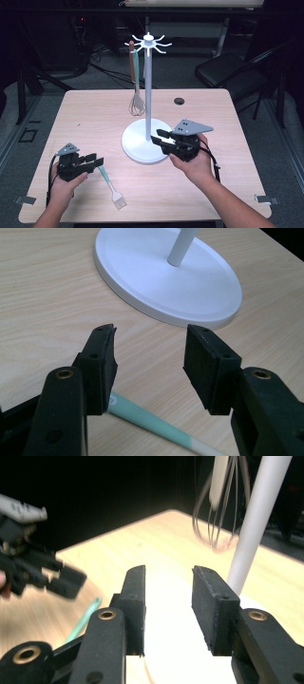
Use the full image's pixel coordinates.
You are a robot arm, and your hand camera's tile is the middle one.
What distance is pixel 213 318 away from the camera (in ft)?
0.779

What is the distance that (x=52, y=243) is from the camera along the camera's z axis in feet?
0.758

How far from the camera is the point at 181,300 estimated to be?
23.7 cm

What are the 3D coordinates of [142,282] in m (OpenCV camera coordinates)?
(-0.010, -0.067, 0.231)

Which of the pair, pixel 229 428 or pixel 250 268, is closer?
pixel 229 428

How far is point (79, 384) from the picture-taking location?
0.067 metres

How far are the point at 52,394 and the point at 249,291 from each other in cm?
33.7

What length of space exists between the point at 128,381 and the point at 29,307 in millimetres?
109

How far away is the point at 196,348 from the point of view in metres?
0.099

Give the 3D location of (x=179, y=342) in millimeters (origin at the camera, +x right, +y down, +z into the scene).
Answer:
(27, 1, 212)

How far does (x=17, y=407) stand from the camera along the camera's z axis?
0.065 m

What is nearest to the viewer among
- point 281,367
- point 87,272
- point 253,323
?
point 87,272

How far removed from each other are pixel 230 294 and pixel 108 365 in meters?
0.241

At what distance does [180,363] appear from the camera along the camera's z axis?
0.646 feet

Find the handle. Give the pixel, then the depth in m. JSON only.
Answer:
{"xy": [151, 422], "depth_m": 0.149}

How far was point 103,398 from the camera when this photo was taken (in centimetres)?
8.2

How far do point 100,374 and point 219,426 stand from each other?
13.6cm

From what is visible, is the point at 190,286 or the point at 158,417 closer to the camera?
the point at 158,417
